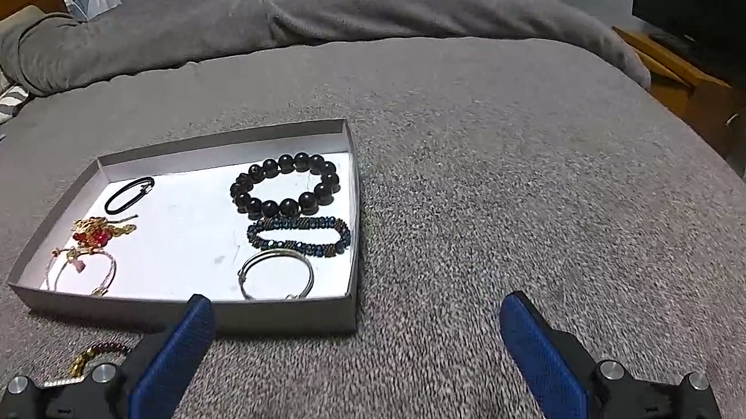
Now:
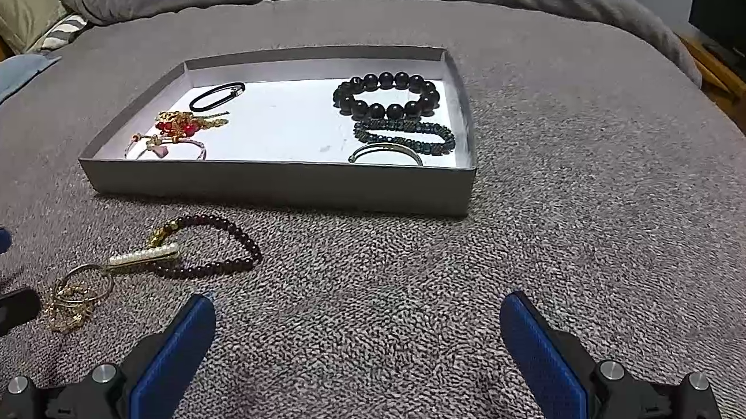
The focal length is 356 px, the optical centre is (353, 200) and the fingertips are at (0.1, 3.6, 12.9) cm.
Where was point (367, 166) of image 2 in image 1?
[245, 303]
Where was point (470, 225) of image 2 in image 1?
[356, 346]
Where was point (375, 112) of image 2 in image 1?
[269, 210]
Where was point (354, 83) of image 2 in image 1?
[253, 172]
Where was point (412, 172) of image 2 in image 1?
[289, 305]
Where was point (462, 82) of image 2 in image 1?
[361, 159]
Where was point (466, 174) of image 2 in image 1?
[342, 301]
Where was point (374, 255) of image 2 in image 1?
[258, 386]
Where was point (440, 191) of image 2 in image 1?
[320, 318]
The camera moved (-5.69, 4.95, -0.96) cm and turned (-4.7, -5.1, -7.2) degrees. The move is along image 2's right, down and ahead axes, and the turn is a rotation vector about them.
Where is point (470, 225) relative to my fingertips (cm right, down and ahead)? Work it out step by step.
In image 1: (356, 346)
Lens distortion: small
Without the rotation = (356, 346) rotated by (4.7, 5.1, 7.2) degrees = (371, 315)
Shift in x = 371 - 470 = -99 px
Pixels from centre = 371 - 353 = 18 px
Depth = (focal length · move right - pixels from centre · move ahead) / shift = (356 · (-5.69) - 18 · (-0.96)) / (-99) = (-2025.64 - (-17.28)) / (-99) = -2008.36 / (-99) = 20.3 cm
Right of the camera ≈ 7.0 cm
Down from the camera ≈ 1.5 cm
From the fingertips = (right, down, depth) - fingertips = (7.0, 1.5, 20.3) - (0.1, 3.6, 12.9) = (6.9, -2.1, 7.4) cm
If I closed now, would that point be between the fingertips? no
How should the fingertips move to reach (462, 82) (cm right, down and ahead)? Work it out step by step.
In image 1: (361, 159)
Lens distortion: too large to triangulate
Depth by eye ≈ 26.3 cm
Right of the camera ≈ 8.7 cm
Down from the camera ≈ -9.4 cm
From the fingertips = (right, down, depth) - fingertips = (8.7, -9.4, 26.3) - (0.1, 3.6, 12.9) = (8.6, -13.0, 13.4) cm
If I closed now, would that point be between the fingertips? no
